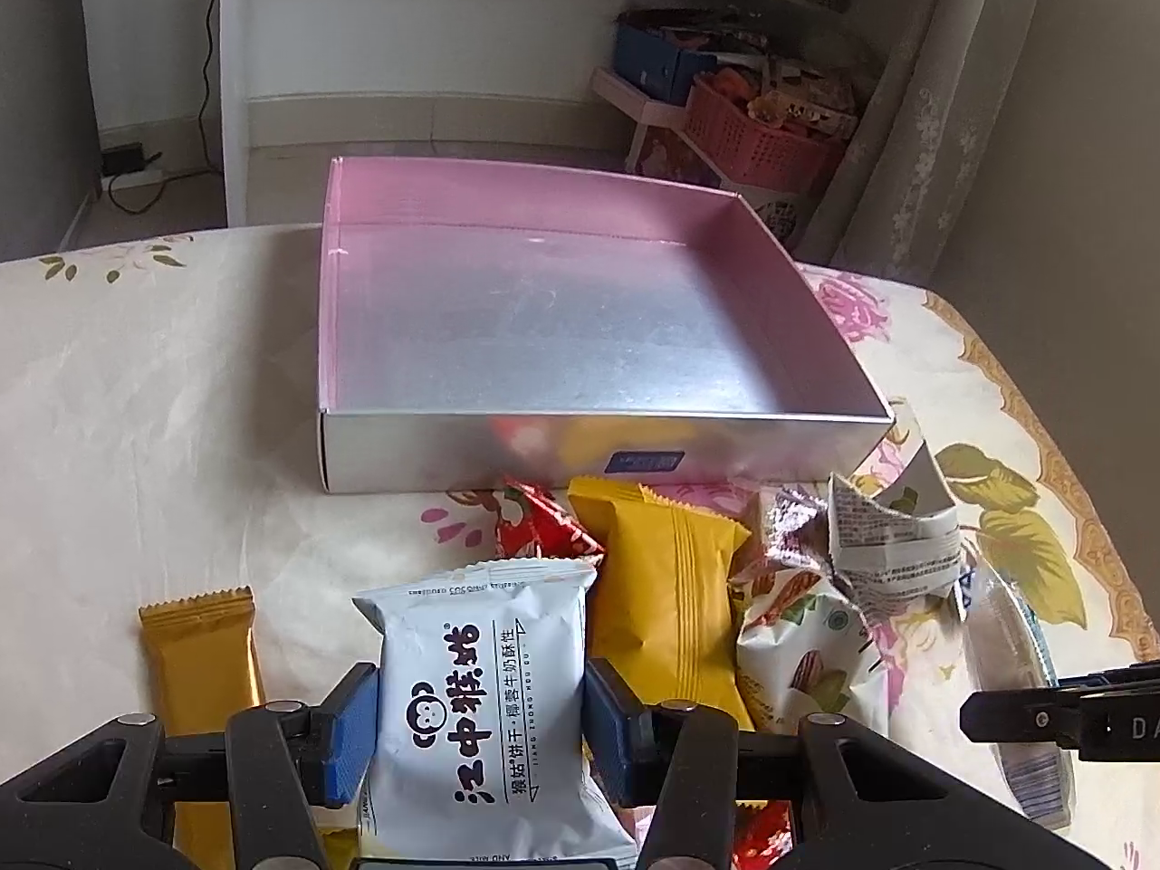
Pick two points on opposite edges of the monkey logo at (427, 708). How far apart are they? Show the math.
Physical size ≈ 1.2 cm
Edge pixels: (417, 745), (433, 689)
Size in the image = √((433 - 417)² + (745 - 689)²) = 58 px
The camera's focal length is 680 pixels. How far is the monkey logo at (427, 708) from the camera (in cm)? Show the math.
Distance from the camera = focal length × physical size / size in the image = 680 × 1.2 / 58 = 14.1 cm
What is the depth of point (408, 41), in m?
0.935
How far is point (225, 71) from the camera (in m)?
0.572
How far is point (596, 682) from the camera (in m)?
0.130
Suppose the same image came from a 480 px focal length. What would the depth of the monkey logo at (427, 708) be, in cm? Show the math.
Distance from the camera = focal length × physical size / size in the image = 480 × 1.2 / 58 = 9.9 cm
